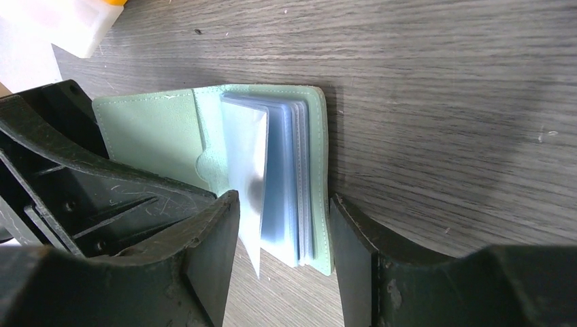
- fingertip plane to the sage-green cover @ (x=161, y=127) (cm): 4.8
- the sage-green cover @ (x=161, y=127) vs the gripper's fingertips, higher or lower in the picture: higher
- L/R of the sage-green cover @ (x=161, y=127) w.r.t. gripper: left
